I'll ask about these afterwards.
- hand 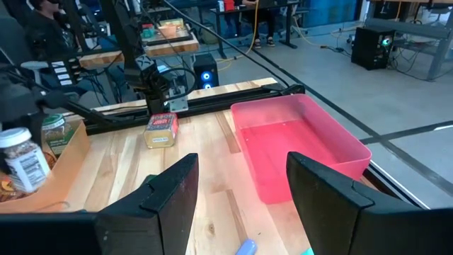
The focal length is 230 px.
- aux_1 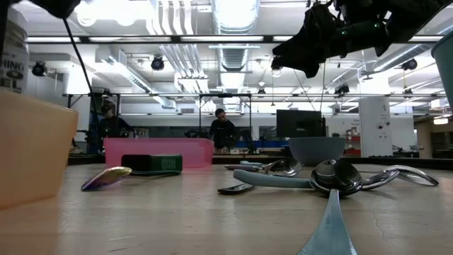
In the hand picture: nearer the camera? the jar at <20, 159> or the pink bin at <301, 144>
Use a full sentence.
From the camera's viewpoint, the closer of the jar at <20, 159> and the pink bin at <301, 144> is the jar.
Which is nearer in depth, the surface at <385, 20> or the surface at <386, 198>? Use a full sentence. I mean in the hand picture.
Comparing how far the surface at <385, 20> and the surface at <386, 198> are from the camera, the nearer is the surface at <386, 198>.
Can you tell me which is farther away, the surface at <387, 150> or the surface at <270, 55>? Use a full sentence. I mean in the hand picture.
Of the surface at <387, 150> and the surface at <270, 55>, the one sitting further away is the surface at <270, 55>.
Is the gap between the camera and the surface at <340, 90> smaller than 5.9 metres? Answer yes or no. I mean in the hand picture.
yes
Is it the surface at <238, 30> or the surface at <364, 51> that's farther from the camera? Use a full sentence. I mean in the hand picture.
Of the two, the surface at <238, 30> and the surface at <364, 51>, the farther is the surface at <238, 30>.
